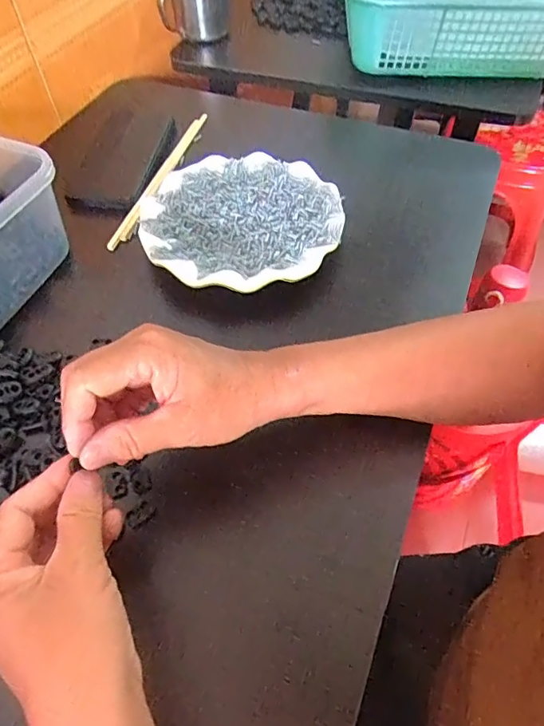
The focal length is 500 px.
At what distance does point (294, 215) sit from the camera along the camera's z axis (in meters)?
0.462

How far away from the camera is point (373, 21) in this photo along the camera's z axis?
583 mm

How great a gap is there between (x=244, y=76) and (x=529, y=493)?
98.9cm

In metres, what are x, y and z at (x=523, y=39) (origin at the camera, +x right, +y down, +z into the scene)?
(0.296, -0.381, 0.591)

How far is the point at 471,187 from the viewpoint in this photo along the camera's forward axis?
1.999 feet

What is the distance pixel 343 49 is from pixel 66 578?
79.3cm

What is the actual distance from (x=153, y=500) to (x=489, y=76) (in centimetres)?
65.3

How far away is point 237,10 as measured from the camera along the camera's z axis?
0.827 m

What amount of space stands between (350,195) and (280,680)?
1.863 ft

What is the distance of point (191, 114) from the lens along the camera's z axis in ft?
2.173

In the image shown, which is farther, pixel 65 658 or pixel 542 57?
pixel 542 57

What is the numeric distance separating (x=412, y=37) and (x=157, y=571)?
2.068ft

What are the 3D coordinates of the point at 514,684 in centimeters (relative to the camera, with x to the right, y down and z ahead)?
(14.1, 18.7, 29.2)

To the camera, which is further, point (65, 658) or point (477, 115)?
point (477, 115)

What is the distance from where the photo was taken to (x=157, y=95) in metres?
0.656

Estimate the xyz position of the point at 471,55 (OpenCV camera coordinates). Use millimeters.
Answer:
(244, -376, 614)

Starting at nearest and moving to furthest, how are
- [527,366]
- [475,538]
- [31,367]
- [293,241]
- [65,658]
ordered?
[65,658], [527,366], [31,367], [293,241], [475,538]

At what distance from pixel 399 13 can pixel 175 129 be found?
281mm

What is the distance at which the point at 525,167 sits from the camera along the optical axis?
3.559ft

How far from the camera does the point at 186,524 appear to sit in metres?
0.347

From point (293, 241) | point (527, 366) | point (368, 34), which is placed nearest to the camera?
point (527, 366)

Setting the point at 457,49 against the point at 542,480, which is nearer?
the point at 457,49

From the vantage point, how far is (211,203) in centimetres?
47.7
